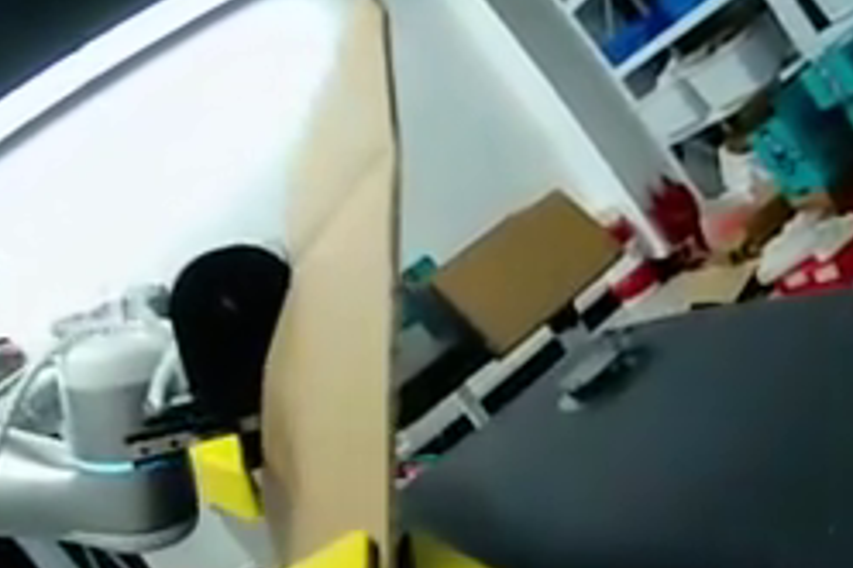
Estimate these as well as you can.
For a 0.4 m opening, is the box at pixel (545, 253) narrow enough? Answer: yes
Need depth of the box at pixel (545, 253) from the camera. Report lengths in m. Number only. Answer: 1.42
